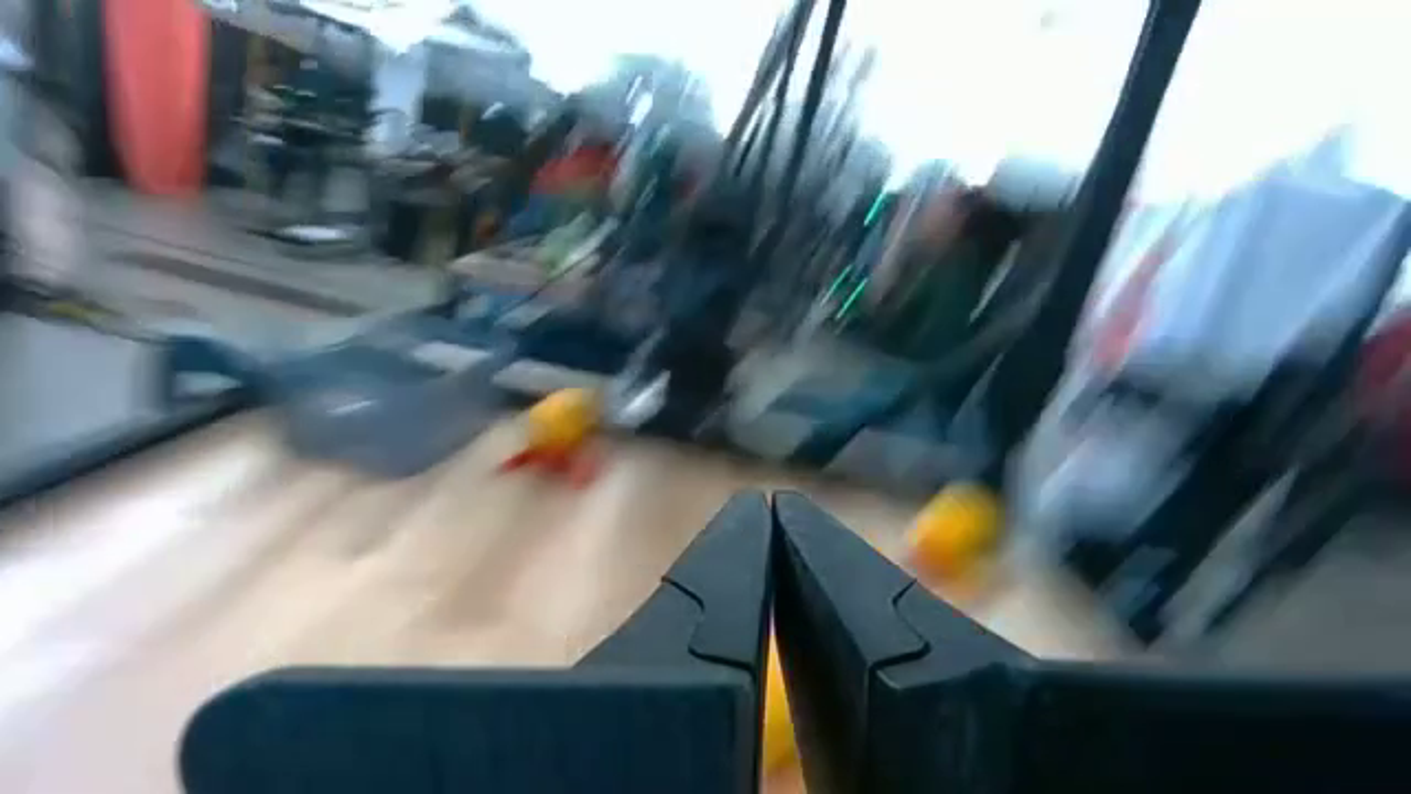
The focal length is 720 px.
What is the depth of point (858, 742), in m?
0.063
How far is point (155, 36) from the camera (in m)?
4.337
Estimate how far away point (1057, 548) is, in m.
0.716
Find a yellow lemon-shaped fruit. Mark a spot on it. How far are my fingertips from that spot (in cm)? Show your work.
Where the fingertips would meet: at (776, 527), depth ≈ 11.0 cm
Yellow lemon-shaped fruit: at (953, 539), depth ≈ 63.8 cm
Forward = object depth − fingertip depth = 63.8 − 11.0 = 52.8 cm
Right of the fingertips ≈ 20.8 cm
Down from the fingertips ≈ 10.3 cm
Distance = √(forward² + right² + down²) = √(52.8² + 20.8² + 10.3²) = 57.7 cm
